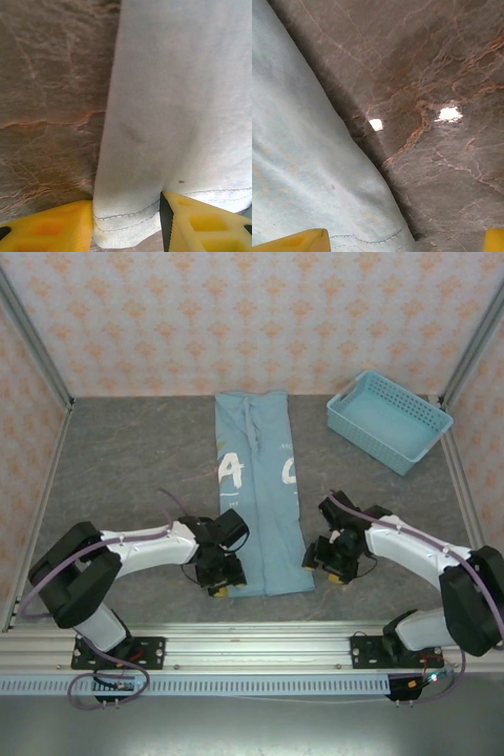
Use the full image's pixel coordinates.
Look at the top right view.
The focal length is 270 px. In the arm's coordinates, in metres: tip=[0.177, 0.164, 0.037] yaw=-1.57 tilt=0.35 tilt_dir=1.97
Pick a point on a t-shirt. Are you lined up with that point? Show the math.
T-shirt: at (270, 148)
Where the gripper would land: (425, 193)
Error right in the image ≈ -0.067 m
Error up in the image ≈ 0.013 m
Image right, in the arm's axes = (cos(yaw), sin(yaw)) = (cos(-1.57), sin(-1.57)) = (0.001, -1.000)
Image up, in the arm's axes = (-sin(yaw), cos(yaw)) = (1.000, 0.001)
Move = error right × image right + error up × image up = -0.067 × (0.001, -1.000) + 0.013 × (1.000, 0.001) = (0.013, 0.067) m
Goal = tip + move = (0.177, 0.164) + (0.013, 0.067) = (0.190, 0.231) m
Distance to move = √(0.013² + 0.067²) = 0.068 m
Lined up (within 0.02 m)? 0.068 ≥ 0.02, so no
